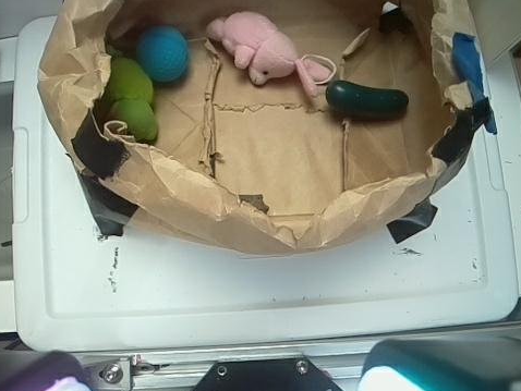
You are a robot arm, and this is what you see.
<question>Is the breadth of the blue fuzzy ball smaller than 0.7 inches? Yes or no?</question>
<answer>no</answer>
<question>Can you tell how far the blue fuzzy ball is from the camera? I need it in inches. A rough figure will do. Leave out the unit.</question>
<answer>11</answer>
<question>In terms of distance to the camera, which is greater: the light green lumpy toy or the brown paper basket?</question>
<answer>light green lumpy toy</answer>
